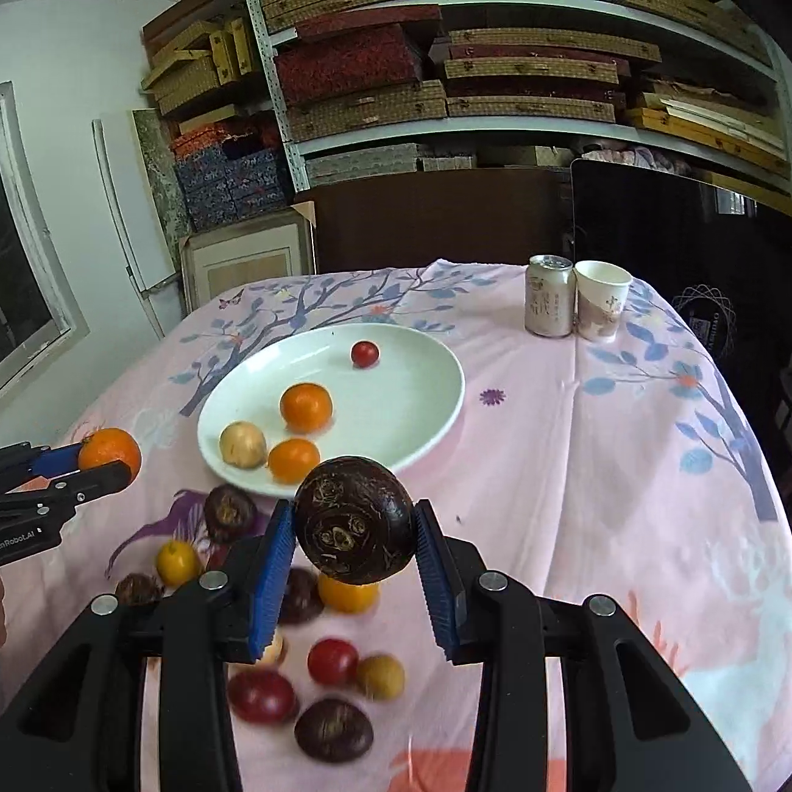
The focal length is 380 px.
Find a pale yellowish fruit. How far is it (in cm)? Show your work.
Position in the image: (243, 445)
Edge pixels: (237, 421), (247, 469)
Size in pixels = sqrt((247 - 237)**2 + (469 - 421)**2) = 49 px
Real size ~ 4.2 cm
Distance = focal length * real size / size in pixels = 380 * 4.2 / 49 = 32.6 cm
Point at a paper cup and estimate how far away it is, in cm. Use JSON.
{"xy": [601, 299], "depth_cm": 34.1}
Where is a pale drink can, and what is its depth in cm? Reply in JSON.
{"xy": [549, 296], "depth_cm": 37.7}
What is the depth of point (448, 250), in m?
1.114
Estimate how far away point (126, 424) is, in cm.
43.1
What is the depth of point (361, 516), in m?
0.107
